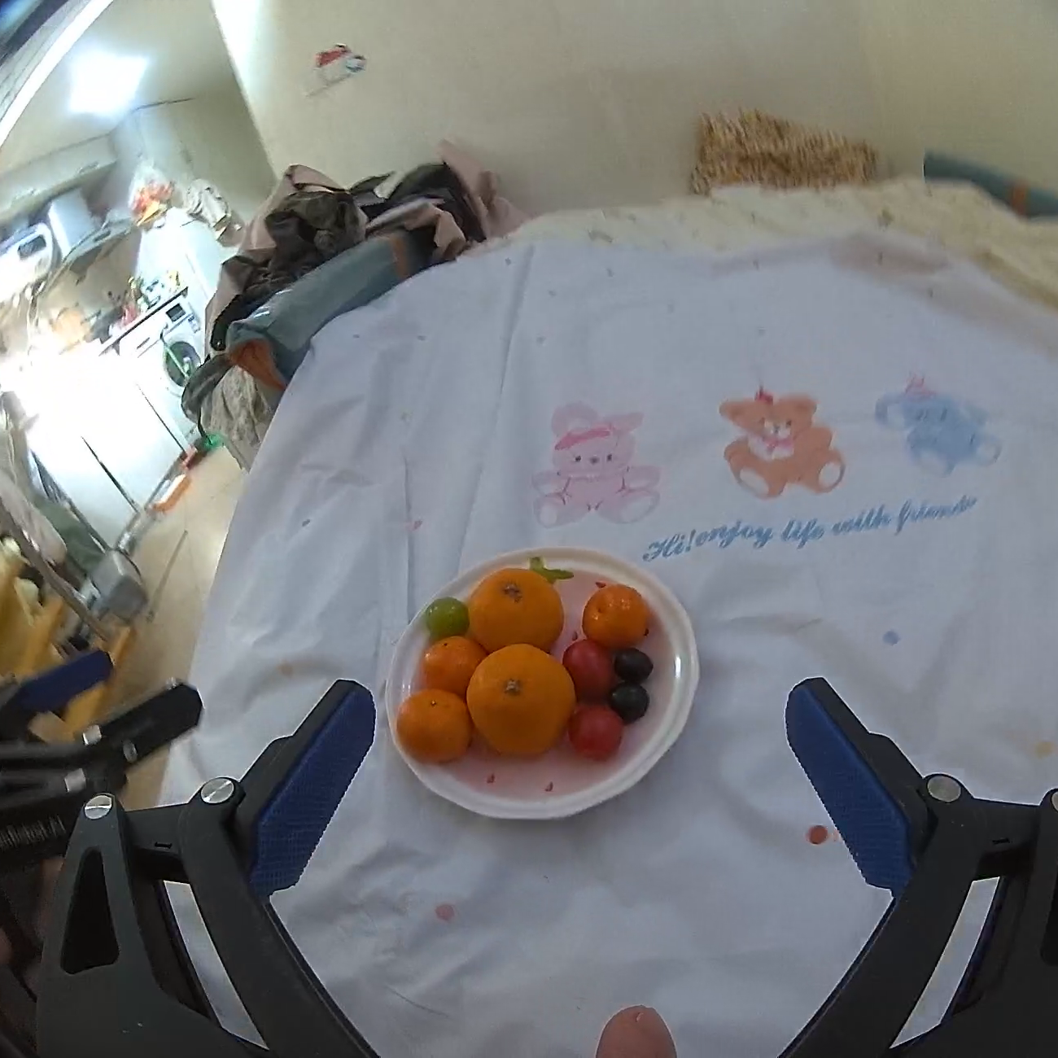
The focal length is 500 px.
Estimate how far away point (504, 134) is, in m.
1.138
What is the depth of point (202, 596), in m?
1.302
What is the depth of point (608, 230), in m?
0.848
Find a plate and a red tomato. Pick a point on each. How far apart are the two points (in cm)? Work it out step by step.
Plate: at (561, 784), depth ≈ 25.9 cm
Red tomato: at (592, 729), depth ≈ 26.9 cm
Difference across the image ≈ 3.5 cm
Depth difference = 26.9 - 25.9 = 1.0 cm
Straight-line distance = √(difference across the image² + depth difference²) = √(3.5² + 1.0²) = 3.6 cm
